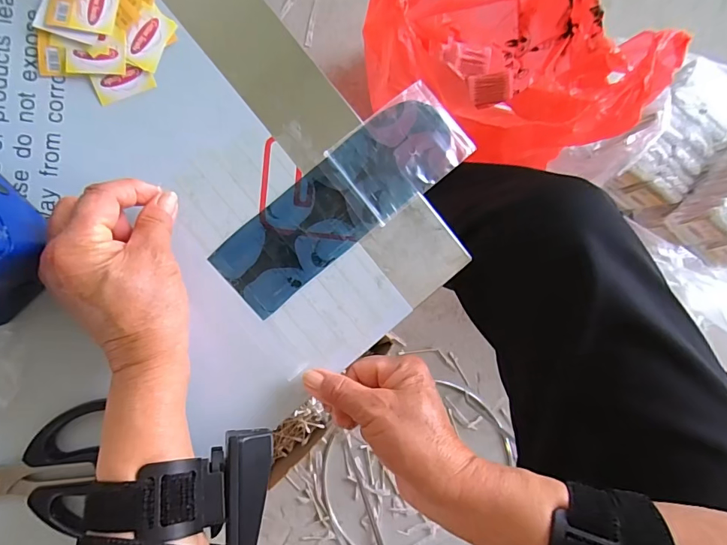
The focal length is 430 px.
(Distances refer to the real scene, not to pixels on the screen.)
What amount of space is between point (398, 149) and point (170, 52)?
0.172m

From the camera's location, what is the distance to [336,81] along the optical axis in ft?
2.519

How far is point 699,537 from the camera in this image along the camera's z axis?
0.218 metres

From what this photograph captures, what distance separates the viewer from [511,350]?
34.0 cm

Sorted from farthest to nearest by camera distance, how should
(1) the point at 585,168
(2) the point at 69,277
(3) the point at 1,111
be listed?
(1) the point at 585,168 > (3) the point at 1,111 > (2) the point at 69,277

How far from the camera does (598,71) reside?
0.599m

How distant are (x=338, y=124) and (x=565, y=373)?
23.2cm

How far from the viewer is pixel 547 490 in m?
0.238

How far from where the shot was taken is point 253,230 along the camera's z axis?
29.7cm

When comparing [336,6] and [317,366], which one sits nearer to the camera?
[317,366]

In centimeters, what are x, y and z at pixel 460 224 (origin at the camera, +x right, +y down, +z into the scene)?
(8.3, -4.2, 38.1)

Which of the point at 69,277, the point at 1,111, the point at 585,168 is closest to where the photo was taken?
the point at 69,277

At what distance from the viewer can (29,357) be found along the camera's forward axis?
0.874 ft

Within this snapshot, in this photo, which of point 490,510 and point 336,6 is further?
point 336,6

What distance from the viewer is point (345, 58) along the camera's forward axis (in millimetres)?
769

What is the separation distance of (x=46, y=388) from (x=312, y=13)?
2.409ft

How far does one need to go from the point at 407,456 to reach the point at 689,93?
0.757 metres

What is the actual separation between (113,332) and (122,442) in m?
0.057

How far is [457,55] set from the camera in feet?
2.460

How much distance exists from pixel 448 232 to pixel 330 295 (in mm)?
99

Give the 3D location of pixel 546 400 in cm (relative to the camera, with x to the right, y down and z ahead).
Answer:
(12.6, 9.0, 31.1)

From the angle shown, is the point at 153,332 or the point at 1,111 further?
the point at 1,111

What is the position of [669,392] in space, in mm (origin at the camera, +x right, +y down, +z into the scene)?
(182, 72, 274)
